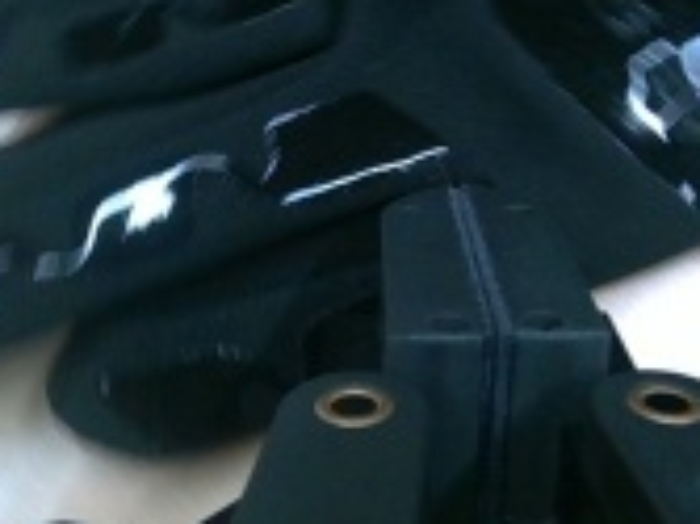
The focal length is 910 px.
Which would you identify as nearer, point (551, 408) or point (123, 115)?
point (551, 408)

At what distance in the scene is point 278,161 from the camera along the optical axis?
105 mm

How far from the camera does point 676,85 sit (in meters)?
0.11

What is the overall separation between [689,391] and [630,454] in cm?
1.1

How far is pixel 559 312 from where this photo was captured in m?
0.08

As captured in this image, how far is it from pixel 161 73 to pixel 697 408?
0.231 feet

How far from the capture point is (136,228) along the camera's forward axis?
100 mm

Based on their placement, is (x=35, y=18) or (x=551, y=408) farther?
(x=35, y=18)

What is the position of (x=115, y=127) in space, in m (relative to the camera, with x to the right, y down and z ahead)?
(-0.027, -0.015, 0.105)

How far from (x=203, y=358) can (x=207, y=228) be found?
0.047 ft

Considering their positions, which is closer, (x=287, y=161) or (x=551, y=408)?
(x=551, y=408)

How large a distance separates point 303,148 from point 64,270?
3.0cm

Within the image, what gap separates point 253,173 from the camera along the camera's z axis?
0.10 m

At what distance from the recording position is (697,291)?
4.11 inches

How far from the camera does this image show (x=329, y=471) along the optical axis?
0.220 ft

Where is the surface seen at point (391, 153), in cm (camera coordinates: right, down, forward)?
(0.5, -1.3, 10.7)

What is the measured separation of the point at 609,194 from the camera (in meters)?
0.11

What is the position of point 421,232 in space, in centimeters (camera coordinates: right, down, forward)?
(0.8, -0.3, 9.8)

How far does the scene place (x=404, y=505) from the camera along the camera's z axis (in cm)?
6.3

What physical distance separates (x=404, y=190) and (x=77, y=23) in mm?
44
